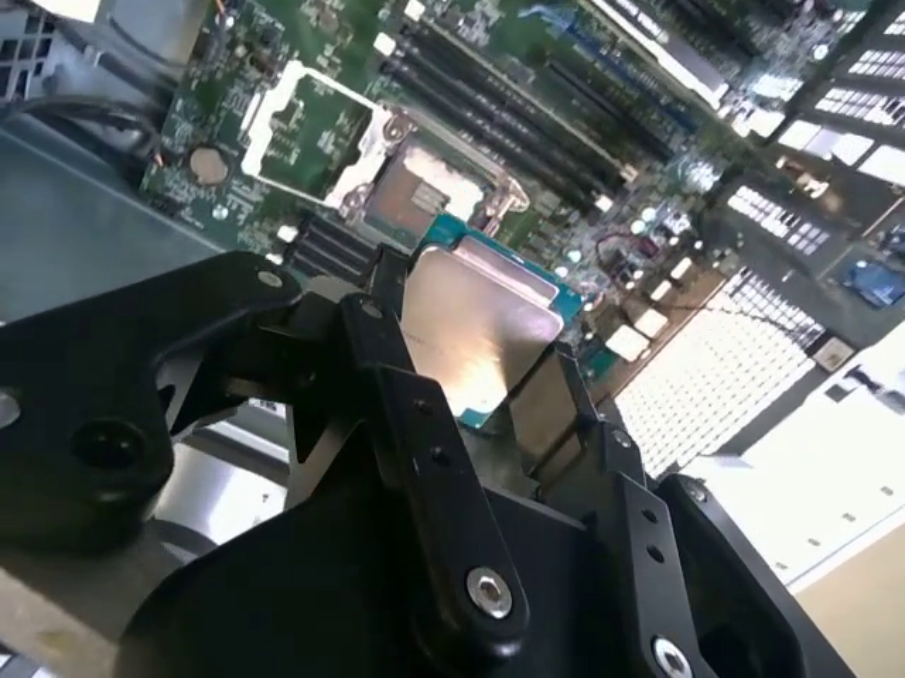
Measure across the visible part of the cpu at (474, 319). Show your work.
Real size ~ 4.0 cm
Edges: (410, 268), (531, 366)
Apparent size = sqrt((531 - 410)**2 + (366 - 268)**2) = 156 px
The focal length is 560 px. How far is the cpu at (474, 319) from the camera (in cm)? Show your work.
Depth = focal length * real size / apparent size = 560 * 4.0 / 156 = 14.4 cm
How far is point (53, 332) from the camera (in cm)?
7.0
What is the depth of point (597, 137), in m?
0.31
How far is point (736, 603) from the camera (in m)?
0.09
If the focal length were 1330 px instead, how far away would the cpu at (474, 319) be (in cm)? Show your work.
Depth = focal length * real size / apparent size = 1330 * 4.0 / 156 = 34.1 cm
